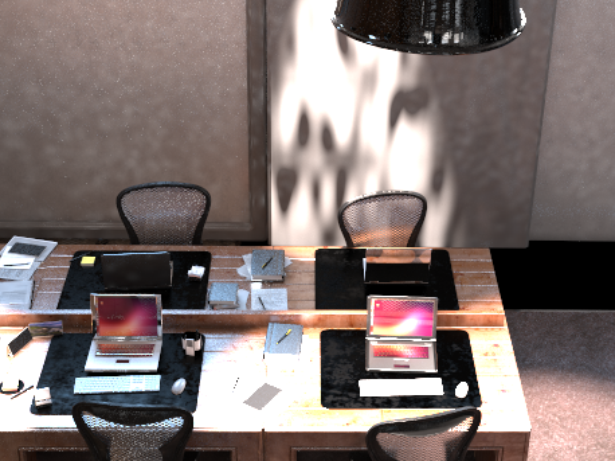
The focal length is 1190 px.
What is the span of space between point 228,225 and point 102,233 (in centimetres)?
94

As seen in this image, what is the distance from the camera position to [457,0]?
249cm

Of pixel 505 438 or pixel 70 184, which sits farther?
pixel 70 184

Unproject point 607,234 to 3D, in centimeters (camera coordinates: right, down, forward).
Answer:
(230, 3, 903)

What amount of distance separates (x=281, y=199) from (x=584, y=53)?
2.38 metres

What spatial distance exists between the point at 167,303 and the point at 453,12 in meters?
4.74

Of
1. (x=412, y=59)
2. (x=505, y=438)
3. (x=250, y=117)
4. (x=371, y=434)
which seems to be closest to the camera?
(x=371, y=434)

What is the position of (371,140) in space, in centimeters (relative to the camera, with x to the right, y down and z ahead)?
(45, -63, 826)

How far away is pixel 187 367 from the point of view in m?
6.50

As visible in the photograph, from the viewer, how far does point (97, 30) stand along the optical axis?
820 cm

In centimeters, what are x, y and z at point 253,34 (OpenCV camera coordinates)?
(-37, -134, 814)

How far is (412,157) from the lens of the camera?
27.3 feet

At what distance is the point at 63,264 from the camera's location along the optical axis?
24.2 ft

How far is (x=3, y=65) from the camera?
8.34 metres

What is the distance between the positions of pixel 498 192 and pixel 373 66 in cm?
134

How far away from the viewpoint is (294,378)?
6.44 metres

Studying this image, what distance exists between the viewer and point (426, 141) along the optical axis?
8263mm

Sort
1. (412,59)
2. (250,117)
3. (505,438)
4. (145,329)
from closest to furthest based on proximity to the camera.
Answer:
(505,438), (145,329), (412,59), (250,117)

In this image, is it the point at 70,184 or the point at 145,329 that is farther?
the point at 70,184

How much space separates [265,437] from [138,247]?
74.6 inches

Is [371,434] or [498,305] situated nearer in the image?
[371,434]

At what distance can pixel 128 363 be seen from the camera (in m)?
6.46

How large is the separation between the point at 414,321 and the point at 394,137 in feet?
6.47
